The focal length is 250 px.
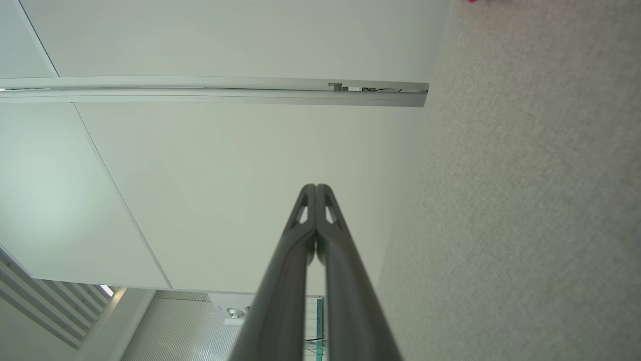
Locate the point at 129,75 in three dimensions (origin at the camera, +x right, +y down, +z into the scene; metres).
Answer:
(-0.520, -0.277, 0.663)

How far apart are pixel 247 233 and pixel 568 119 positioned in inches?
39.01

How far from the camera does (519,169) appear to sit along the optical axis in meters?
0.175

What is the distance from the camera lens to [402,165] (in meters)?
0.784

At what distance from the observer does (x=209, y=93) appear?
0.685m

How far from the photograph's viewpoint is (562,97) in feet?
0.470

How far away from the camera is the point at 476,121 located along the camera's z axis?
22.9 cm

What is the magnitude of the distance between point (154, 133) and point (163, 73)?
19.3 cm

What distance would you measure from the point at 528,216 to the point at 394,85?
0.561 metres

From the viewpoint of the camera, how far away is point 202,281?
3.903 feet

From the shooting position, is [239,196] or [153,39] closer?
[153,39]

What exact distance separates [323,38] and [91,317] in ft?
10.072

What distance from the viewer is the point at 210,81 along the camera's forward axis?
0.668m

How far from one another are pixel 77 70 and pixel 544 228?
3.323ft

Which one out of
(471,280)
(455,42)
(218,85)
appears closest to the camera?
(471,280)

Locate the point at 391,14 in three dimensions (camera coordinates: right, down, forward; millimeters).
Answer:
(167, -372, 562)

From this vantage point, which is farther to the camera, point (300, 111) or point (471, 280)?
point (300, 111)

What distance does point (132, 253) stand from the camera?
107.9 centimetres

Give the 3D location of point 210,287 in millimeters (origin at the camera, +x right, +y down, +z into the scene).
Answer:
(-542, 549, 1216)

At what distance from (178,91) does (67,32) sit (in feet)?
0.987

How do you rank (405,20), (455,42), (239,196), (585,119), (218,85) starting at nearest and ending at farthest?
(585,119), (455,42), (405,20), (218,85), (239,196)

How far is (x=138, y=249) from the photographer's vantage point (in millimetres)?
1063
